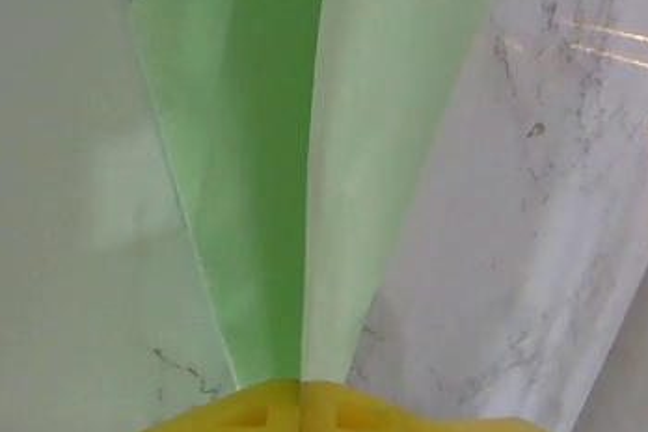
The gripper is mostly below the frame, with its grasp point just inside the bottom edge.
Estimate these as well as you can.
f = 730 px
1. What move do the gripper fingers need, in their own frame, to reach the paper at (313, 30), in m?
Right 0.001 m, up 0.036 m and forward 0.051 m
